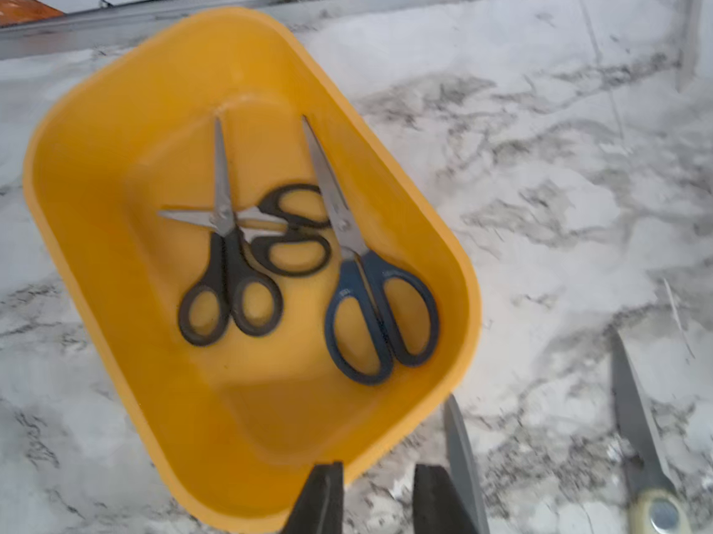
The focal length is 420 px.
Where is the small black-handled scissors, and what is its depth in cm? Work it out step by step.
Position in the image: (291, 229)
Edges: (270, 191), (309, 275)
Size in the image = √((309 − 270)² + (275 − 191)²) = 93 px
True size ≈ 6.0 cm
Depth = focal length × true size / size in the image = 420 × 6.0 / 93 = 27.1 cm
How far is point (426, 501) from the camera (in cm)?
8.5
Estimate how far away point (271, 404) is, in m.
0.25
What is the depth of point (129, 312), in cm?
23.0
